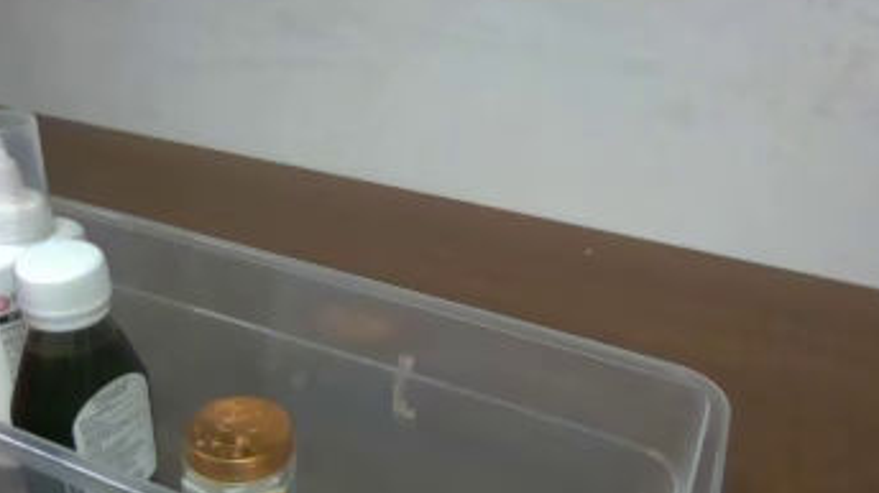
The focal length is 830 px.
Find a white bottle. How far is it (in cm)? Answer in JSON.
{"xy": [11, 218], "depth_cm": 31.2}
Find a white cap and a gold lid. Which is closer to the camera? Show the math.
White cap: pixel (62, 274), depth: about 28.0 cm
Gold lid: pixel (238, 438), depth: about 30.9 cm
Comparison: 28.0 < 30.9
Closer to the camera: white cap
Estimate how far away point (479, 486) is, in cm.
32.5
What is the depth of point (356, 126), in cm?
66.9
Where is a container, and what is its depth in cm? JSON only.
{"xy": [509, 448], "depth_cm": 30.6}
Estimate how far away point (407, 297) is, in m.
0.301
